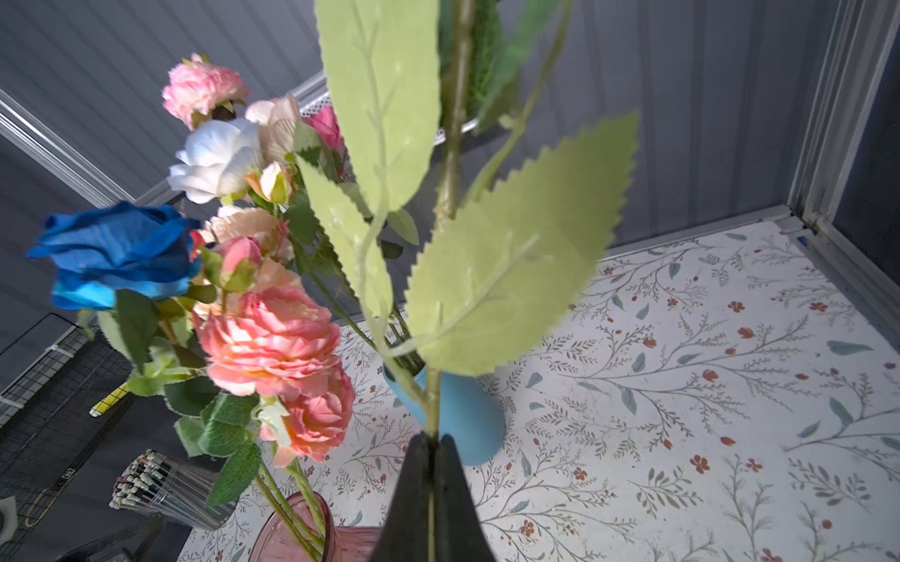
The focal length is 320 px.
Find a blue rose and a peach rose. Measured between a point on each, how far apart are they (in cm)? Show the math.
Blue rose: at (123, 247), depth ≈ 14.8 cm
Peach rose: at (270, 346), depth ≈ 16.5 cm
Offset across the image ≈ 7.7 cm
Depth offset = 16.5 - 14.8 = 1.7 cm
Distance = √(offset across the image² + depth offset²) = √(7.7² + 1.7²) = 7.9 cm
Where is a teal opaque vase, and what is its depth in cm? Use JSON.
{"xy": [473, 420], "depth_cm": 40.8}
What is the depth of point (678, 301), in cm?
47.7
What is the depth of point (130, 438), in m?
0.647
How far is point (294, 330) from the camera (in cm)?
17.5
